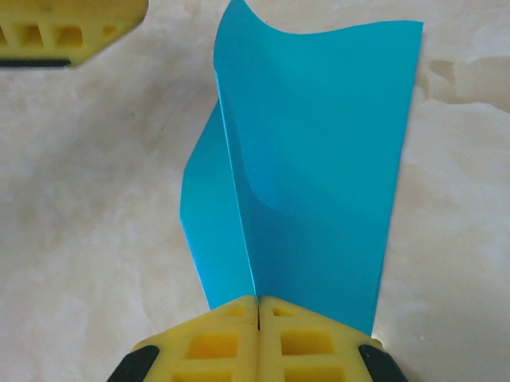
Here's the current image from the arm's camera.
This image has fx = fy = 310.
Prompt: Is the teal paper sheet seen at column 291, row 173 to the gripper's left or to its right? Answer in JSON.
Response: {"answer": "right"}

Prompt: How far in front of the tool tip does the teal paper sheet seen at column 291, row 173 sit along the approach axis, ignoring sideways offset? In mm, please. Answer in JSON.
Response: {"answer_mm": 53}

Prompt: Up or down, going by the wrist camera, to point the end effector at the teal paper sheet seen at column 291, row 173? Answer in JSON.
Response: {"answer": "up"}

